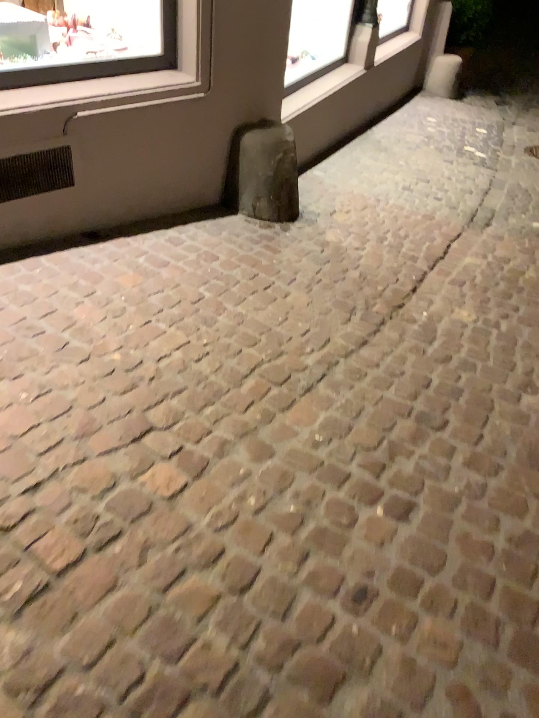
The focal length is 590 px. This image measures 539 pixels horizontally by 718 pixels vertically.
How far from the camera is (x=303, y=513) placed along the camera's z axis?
1.58m

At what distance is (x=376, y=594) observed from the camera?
1385 millimetres

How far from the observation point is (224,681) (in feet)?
3.91

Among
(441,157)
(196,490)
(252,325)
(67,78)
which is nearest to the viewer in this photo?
(196,490)

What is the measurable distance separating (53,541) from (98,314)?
1.01 m

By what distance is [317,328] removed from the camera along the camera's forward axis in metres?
2.39

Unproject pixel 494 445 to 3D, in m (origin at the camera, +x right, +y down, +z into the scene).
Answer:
(0.71, 0.30, 1.87)

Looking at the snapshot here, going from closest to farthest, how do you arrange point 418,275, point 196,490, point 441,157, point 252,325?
point 196,490
point 252,325
point 418,275
point 441,157

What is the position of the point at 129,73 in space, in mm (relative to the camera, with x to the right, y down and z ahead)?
(-633, -1267, 2695)

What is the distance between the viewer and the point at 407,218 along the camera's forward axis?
3588 millimetres

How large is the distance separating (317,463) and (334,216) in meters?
2.04

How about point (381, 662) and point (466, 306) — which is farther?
point (466, 306)

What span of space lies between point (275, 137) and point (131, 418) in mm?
1874

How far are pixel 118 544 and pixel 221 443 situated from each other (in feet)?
1.48

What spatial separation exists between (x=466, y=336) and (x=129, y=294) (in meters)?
1.40

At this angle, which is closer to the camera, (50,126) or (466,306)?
(50,126)

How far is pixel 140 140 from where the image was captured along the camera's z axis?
269 cm

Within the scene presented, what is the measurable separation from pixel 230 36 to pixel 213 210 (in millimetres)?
826

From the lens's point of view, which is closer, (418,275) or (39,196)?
(39,196)

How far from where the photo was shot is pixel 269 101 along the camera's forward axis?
3.25 m

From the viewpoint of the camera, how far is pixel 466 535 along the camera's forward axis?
156 centimetres

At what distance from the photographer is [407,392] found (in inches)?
82.1

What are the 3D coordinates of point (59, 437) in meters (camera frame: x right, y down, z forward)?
(-0.60, 0.25, 1.69)
